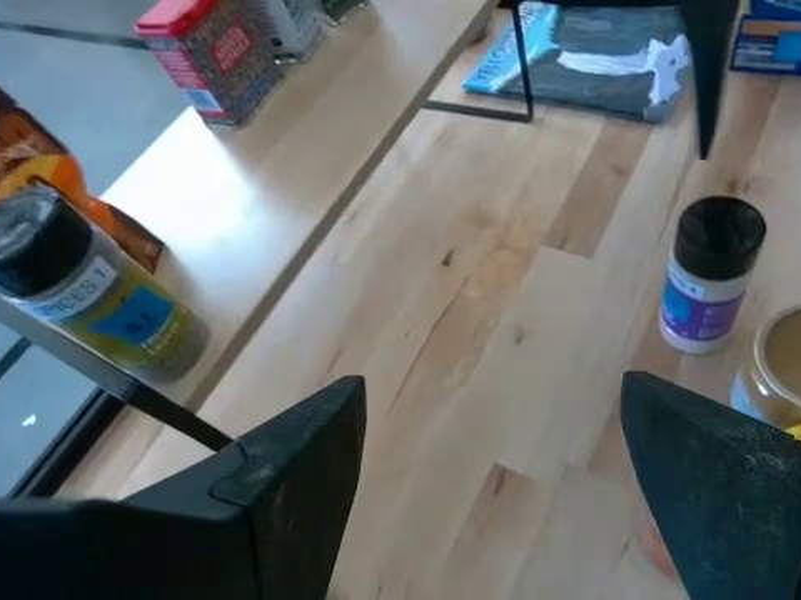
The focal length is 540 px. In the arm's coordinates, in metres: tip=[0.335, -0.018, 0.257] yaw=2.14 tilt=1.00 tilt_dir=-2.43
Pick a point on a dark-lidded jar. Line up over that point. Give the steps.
Dark-lidded jar: at (35, 250)
Going straight down, the gripper lands at: (558, 595)
Gap right in the picture: about -0.172 m
Gap up in the picture: about 0.089 m
Picture right, in the arm's axes = (cos(yaw), sin(yaw)) = (cos(2.14), sin(2.14)) = (-0.539, 0.842)
Picture up, in the arm's axes = (-sin(yaw), cos(yaw)) = (-0.842, -0.539)
Move = gap right * picture right + gap up * picture up = -0.172 * (-0.539, 0.842) + 0.089 * (-0.842, -0.539) = (0.018, -0.193) m
New position = tip + move = (0.335, -0.018) + (0.018, -0.193) = (0.353, -0.211) m
Distance to move = sqrt(0.018^2 + (-0.193)^2) = 0.194 m
Lined up to begin with (within 0.02 m)? 0.194 >= 0.02, so no
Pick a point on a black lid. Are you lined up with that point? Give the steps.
Black lid: at (721, 232)
Going straight down, the gripper lands at: (558, 595)
Gap right in the picture: about 0.116 m
Gap up in the picture: about 0.157 m
Picture right, in the arm's axes = (cos(yaw), sin(yaw)) = (cos(2.14), sin(2.14)) = (-0.539, 0.842)
Picture up, in the arm's axes = (-sin(yaw), cos(yaw)) = (-0.842, -0.539)
Move = gap right * picture right + gap up * picture up = 0.116 * (-0.539, 0.842) + 0.157 * (-0.842, -0.539) = (-0.195, 0.013) m
New position = tip + move = (0.335, -0.018) + (-0.195, 0.013) = (0.140, -0.005) m
Distance to move = sqrt((-0.195)^2 + 0.013^2) = 0.195 m
Lined up (within 0.02 m)? 0.195 >= 0.02, so no
